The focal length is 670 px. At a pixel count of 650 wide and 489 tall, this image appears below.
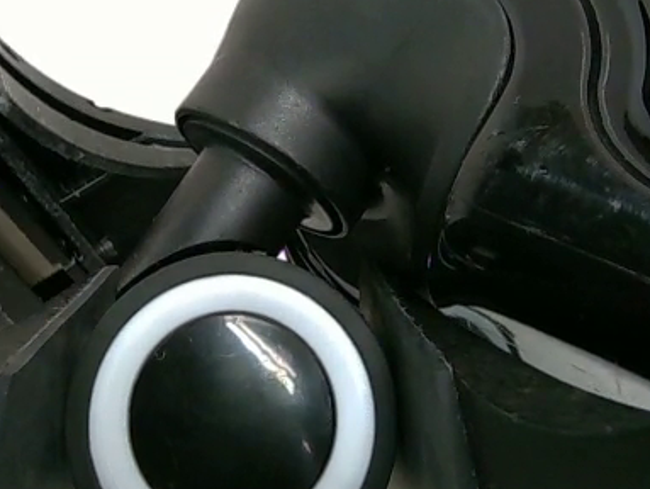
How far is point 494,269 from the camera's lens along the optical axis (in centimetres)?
11.9

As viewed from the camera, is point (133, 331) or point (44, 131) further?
point (44, 131)

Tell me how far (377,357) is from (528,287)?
0.029 m

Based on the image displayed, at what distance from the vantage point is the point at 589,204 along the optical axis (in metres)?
0.106

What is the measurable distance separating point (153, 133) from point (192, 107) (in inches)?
2.71

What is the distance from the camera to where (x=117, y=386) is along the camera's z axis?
0.104 m

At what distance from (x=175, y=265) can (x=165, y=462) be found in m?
0.031

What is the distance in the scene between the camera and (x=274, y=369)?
10.6 centimetres

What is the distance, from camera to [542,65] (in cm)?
11.7

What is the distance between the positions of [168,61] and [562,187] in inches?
14.92

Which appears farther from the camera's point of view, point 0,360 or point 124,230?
point 124,230

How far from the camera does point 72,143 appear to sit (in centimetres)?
17.0

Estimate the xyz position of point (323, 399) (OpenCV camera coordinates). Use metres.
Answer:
(-0.001, 0.024, 0.106)

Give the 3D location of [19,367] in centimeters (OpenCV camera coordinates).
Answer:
(-4.0, 1.6, 8.6)

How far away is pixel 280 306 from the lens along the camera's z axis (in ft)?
0.351

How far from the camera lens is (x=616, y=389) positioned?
11.5 centimetres

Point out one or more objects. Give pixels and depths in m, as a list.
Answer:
- caster wheel [233, 413]: 0.104 m

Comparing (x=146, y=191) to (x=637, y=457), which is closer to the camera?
(x=637, y=457)
